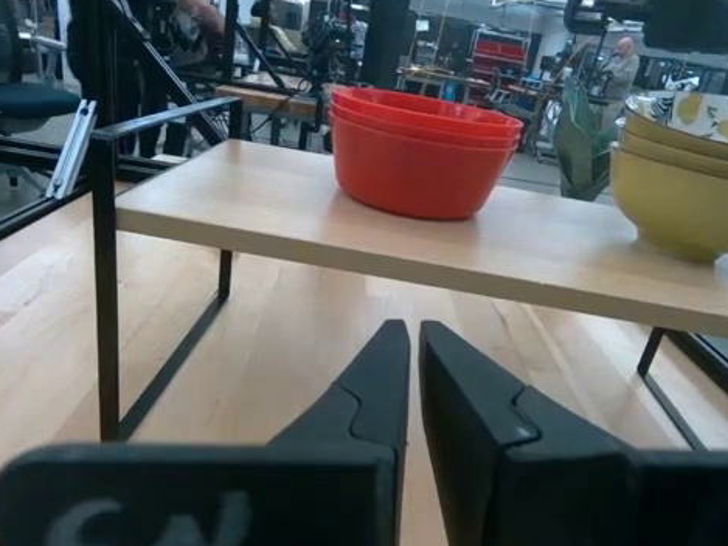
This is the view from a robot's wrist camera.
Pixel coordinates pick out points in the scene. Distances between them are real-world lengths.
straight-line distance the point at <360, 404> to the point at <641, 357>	52.1 cm
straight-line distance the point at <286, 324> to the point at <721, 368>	42.1 cm
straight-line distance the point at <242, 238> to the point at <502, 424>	19.8 cm
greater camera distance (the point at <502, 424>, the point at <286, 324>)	The point at <286, 324>
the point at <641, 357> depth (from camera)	50.3 cm
